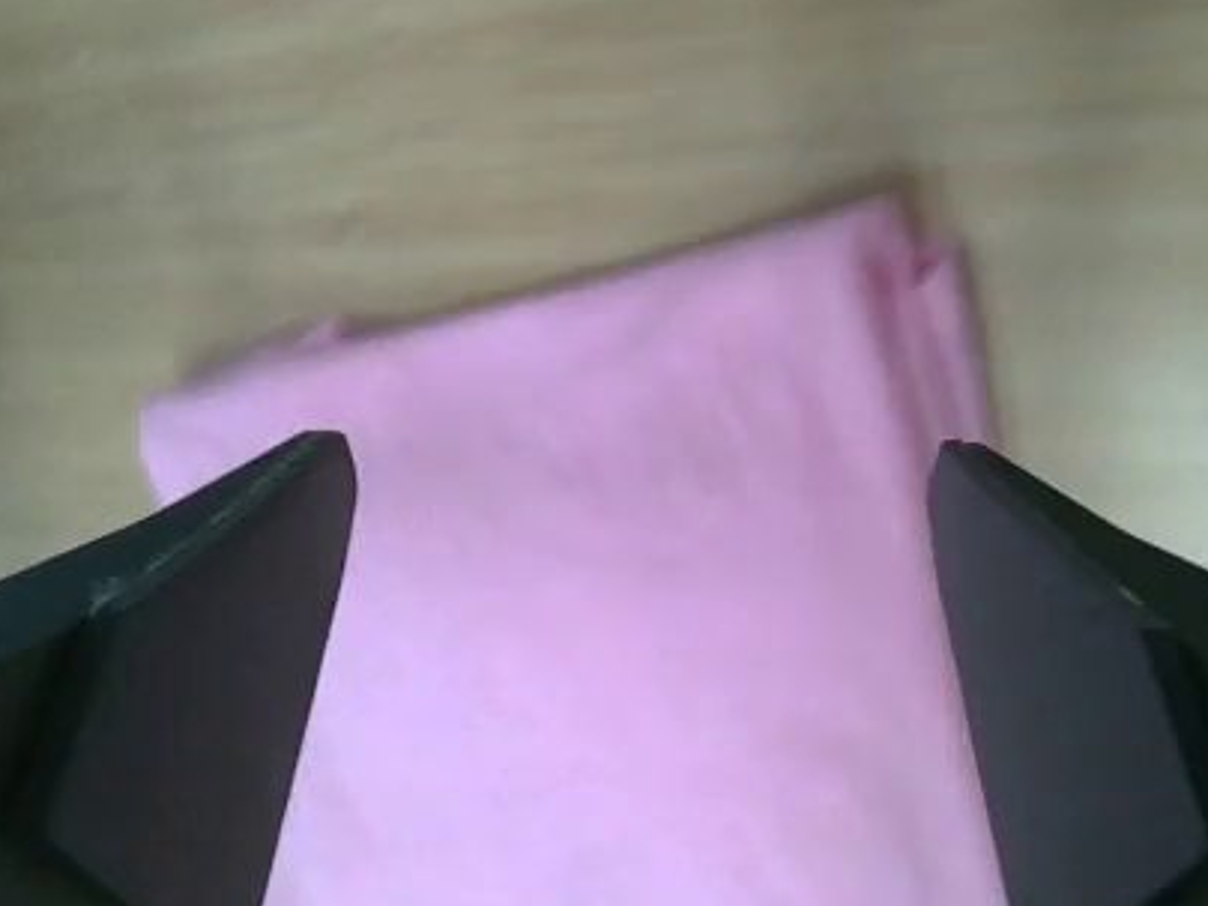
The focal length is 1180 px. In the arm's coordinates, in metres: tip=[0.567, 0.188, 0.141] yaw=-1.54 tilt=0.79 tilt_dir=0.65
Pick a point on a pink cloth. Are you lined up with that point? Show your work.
Pink cloth: at (635, 763)
Where the gripper would land if lowered vertically: (925, 278)
Gap right in the image ≈ -0.066 m
Gap up in the image ≈ -0.138 m
Image right, in the arm's axes = (cos(yaw), sin(yaw)) = (cos(-1.54), sin(-1.54)) = (0.031, -1.000)
Image up, in the arm's axes = (-sin(yaw), cos(yaw)) = (1.000, 0.031)
Move = gap right × image right + gap up × image up = -0.066 × (0.031, -1.000) + (-0.138) × (1.000, 0.031) = (-0.140, 0.062) m
New position = tip + move = (0.567, 0.188) + (-0.140, 0.062) = (0.427, 0.250) m
Length of the move = √((-0.140)² + 0.062²) = 0.153 m
Lined up (within 0.02 m)? 0.153 ≥ 0.02, so no
